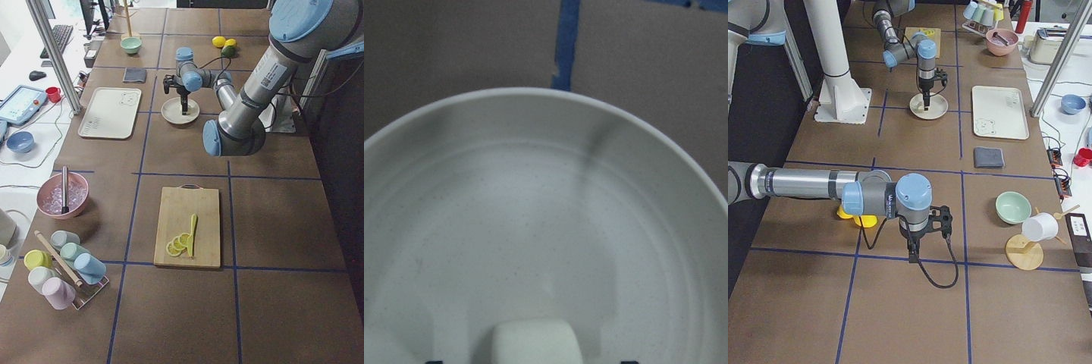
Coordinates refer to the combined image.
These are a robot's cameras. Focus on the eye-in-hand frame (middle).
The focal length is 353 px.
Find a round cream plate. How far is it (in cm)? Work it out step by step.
Pixel: (491, 190)
Edge pixels: (508, 88), (508, 321)
Size in pixels = 321 - 88 = 233 px
Actual size ≈ 10.9 cm
Depth = focal length * actual size / size in pixels = 353 * 10.9 / 233 = 16.5 cm
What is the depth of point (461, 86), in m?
0.171
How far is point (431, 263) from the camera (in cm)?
16.9
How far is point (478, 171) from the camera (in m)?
0.169
